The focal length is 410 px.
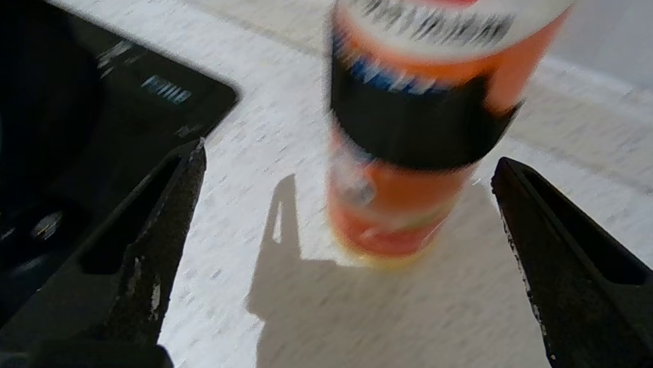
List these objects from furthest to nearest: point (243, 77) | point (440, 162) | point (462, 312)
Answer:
point (243, 77)
point (462, 312)
point (440, 162)

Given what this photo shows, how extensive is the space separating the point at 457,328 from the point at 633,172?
0.118 meters

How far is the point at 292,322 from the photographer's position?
178mm

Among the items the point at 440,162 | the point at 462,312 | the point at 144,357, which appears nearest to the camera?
the point at 144,357

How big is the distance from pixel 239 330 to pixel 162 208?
0.102 meters

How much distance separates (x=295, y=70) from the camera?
25.3cm

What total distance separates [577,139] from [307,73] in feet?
0.495

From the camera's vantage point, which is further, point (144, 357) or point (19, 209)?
point (19, 209)

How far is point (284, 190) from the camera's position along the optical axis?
21.0 cm

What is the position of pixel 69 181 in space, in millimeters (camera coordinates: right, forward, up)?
(-133, 207, 1)

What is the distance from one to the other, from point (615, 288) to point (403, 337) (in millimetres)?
111

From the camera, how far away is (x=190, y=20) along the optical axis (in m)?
0.276

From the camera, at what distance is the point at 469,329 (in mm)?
178

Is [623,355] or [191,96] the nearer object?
[623,355]

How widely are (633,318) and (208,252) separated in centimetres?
16.2

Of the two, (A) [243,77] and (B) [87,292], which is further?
(A) [243,77]

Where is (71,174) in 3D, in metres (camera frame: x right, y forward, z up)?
(-0.134, 0.209, 0.005)

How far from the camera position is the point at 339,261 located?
0.632ft

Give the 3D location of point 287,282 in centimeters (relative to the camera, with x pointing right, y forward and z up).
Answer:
(-1.8, 18.7, -4.4)

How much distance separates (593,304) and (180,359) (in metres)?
0.150

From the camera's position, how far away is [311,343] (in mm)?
173

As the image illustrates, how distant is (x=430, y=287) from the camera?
0.615 feet

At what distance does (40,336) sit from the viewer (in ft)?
0.196
